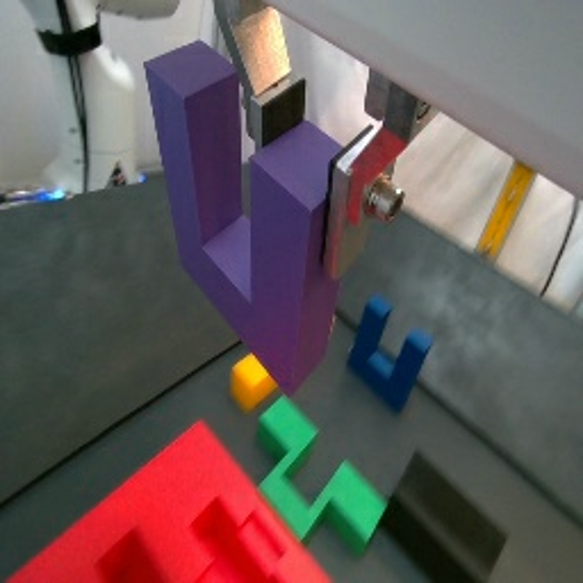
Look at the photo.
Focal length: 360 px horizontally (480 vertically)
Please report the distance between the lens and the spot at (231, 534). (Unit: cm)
About 33.6 centimeters.
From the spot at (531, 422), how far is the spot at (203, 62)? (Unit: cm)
About 60.3 centimeters.
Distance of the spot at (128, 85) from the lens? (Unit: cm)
About 51.6 centimeters.
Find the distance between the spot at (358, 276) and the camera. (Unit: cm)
About 68.4 centimeters.
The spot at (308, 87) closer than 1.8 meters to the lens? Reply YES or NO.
YES.
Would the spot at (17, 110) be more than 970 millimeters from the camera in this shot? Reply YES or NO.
NO.
